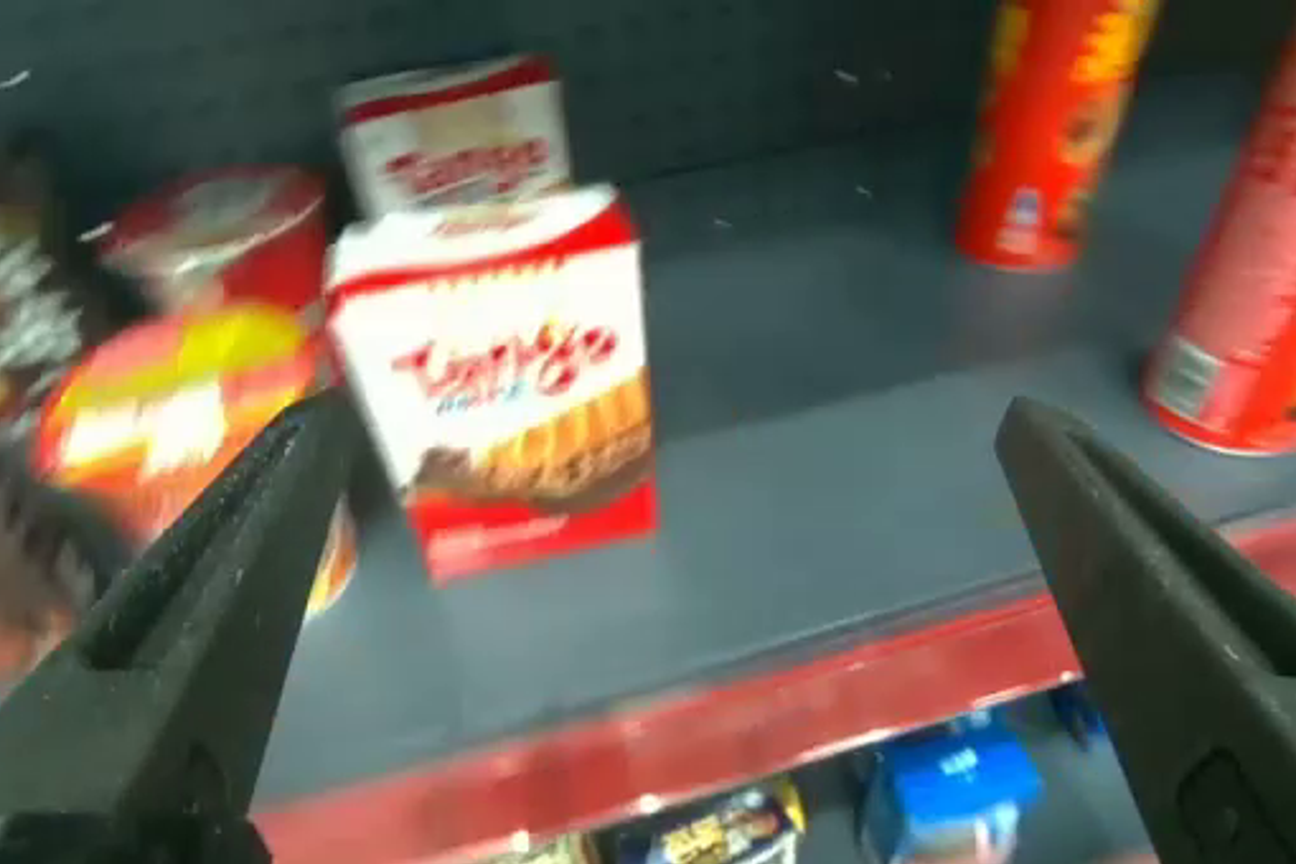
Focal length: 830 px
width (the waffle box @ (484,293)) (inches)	4
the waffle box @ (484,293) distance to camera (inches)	10
